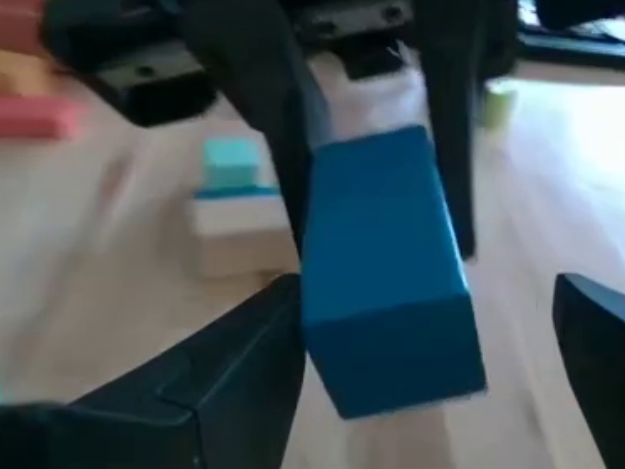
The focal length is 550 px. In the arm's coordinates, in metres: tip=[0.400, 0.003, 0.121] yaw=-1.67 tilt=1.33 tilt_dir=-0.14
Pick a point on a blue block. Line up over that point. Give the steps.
Blue block: at (389, 329)
Where the gripper would land: (441, 294)
Gap right in the picture ≈ -0.010 m
Gap up in the picture ≈ -0.016 m
Picture right, in the arm's axes = (cos(yaw), sin(yaw)) = (cos(-1.67), sin(-1.67)) = (-0.099, -0.995)
Picture up, in the arm's axes = (-sin(yaw), cos(yaw)) = (0.995, -0.099)
Move = gap right × picture right + gap up × picture up = -0.010 × (-0.099, -0.995) + (-0.016) × (0.995, -0.099) = (-0.015, 0.012) m
New position = tip + move = (0.400, 0.003) + (-0.015, 0.012) = (0.385, 0.015) m
Distance to move = √((-0.015)² + 0.012²) = 0.019 m
Lined up to begin with (within 0.02 m)? 0.019 < 0.02, so yes
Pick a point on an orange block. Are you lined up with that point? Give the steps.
Orange block: at (10, 74)
Where the gripper would land: (441, 294)
Gap right in the picture ≈ -0.253 m
Gap up in the picture ≈ 0.268 m
Picture right, in the arm's axes = (cos(yaw), sin(yaw)) = (cos(-1.67), sin(-1.67)) = (-0.099, -0.995)
Picture up, in the arm's axes = (-sin(yaw), cos(yaw)) = (0.995, -0.099)
Move = gap right × picture right + gap up × picture up = -0.253 × (-0.099, -0.995) + 0.268 × (0.995, -0.099) = (0.292, 0.225) m
New position = tip + move = (0.400, 0.003) + (0.292, 0.225) = (0.692, 0.228) m
Distance to move = √(0.292² + 0.225²) = 0.369 m
Lined up (within 0.02 m)? 0.369 ≥ 0.02, so no
